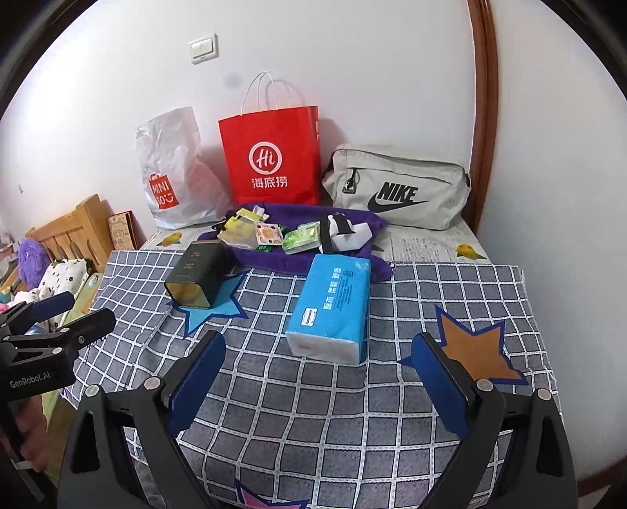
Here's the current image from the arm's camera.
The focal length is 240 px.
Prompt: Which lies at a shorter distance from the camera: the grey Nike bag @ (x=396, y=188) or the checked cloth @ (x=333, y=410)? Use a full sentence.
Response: Of the grey Nike bag @ (x=396, y=188) and the checked cloth @ (x=333, y=410), the one in front from the camera's view is the checked cloth.

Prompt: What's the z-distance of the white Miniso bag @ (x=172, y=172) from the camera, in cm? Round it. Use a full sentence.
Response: The distance between the lens and the white Miniso bag @ (x=172, y=172) is 48 centimetres.

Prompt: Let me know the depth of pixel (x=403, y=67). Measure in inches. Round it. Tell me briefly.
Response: Along the camera's viewing axis, pixel (x=403, y=67) is 18 inches out.

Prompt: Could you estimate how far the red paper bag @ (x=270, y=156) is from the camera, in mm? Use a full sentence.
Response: The red paper bag @ (x=270, y=156) is at a depth of 532 millimetres.

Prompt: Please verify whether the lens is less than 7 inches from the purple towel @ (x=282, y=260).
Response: No.

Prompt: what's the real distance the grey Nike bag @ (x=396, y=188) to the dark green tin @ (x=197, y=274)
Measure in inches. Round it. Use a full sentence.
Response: The grey Nike bag @ (x=396, y=188) and the dark green tin @ (x=197, y=274) are 18 inches apart.

